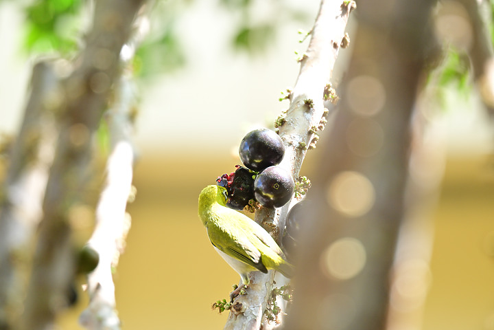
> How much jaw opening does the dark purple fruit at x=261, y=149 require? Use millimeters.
around 25 millimeters
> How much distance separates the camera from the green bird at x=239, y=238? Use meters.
around 0.503 meters
